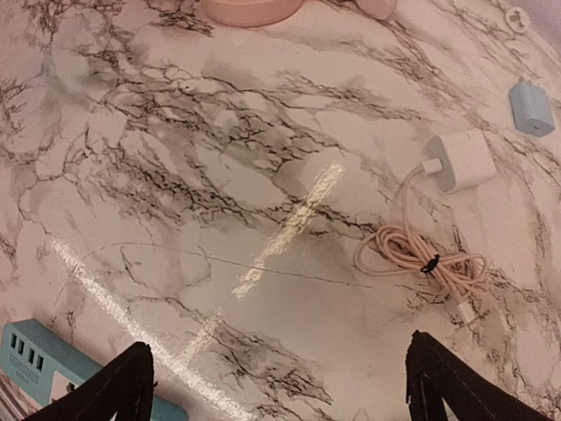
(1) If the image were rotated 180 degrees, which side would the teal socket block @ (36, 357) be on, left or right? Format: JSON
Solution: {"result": "right"}
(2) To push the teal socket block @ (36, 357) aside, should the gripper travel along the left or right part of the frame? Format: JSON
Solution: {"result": "left"}
